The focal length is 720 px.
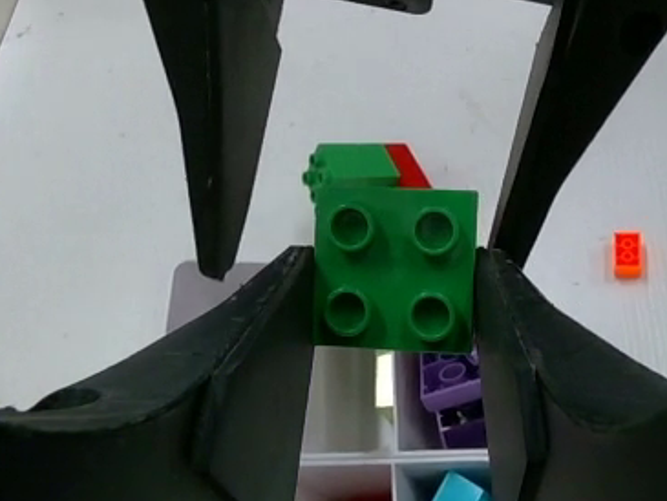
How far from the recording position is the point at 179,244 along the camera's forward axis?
1.782 ft

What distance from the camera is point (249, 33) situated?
6.03 inches

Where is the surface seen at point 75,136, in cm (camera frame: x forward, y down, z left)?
(63.5, -9.9, 21.9)

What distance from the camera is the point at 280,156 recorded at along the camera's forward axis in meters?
0.55

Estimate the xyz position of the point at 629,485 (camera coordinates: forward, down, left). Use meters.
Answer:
(0.048, 0.016, -0.020)

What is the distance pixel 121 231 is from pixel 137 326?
0.09 metres

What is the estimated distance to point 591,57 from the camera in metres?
0.12

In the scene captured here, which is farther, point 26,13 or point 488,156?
point 26,13

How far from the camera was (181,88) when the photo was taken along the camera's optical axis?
14.4 centimetres

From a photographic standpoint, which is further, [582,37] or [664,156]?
[664,156]

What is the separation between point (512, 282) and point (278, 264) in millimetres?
44

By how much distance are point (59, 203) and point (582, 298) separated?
0.42 meters

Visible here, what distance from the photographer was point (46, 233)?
592 mm

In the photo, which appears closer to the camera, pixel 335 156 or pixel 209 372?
pixel 209 372

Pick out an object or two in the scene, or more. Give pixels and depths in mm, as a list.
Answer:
- white containers [362,412]: 433 mm
- dark green two-by-two brick [393,267]: 137 mm

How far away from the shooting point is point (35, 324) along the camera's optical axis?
55.3cm

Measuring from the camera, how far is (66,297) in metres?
0.56

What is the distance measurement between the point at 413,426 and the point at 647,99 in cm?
28.1
